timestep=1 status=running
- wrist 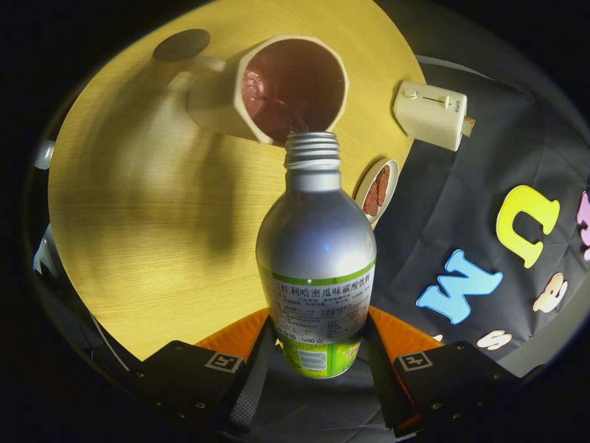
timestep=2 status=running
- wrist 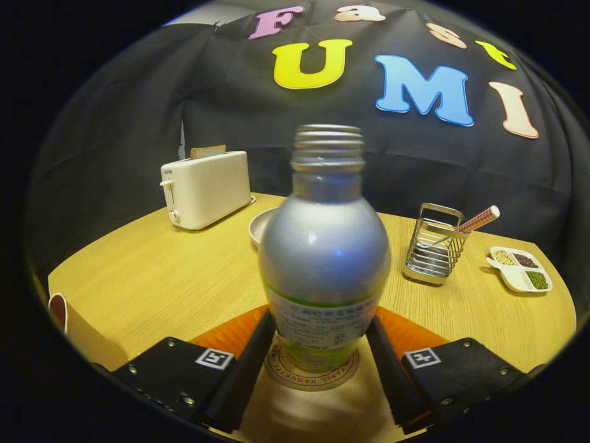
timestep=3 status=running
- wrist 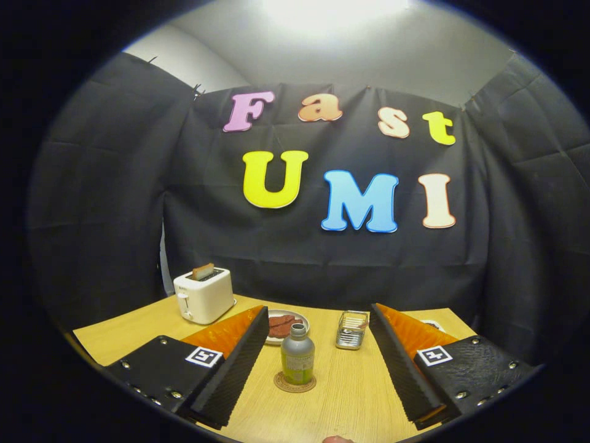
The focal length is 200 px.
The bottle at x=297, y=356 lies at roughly 254 mm from the camera.
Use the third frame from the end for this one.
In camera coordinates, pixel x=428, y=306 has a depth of 643 mm.
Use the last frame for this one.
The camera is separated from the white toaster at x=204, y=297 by 538 mm.
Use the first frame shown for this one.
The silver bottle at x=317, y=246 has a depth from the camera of 81 mm.
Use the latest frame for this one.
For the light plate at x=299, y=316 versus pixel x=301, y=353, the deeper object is the light plate at x=299, y=316.
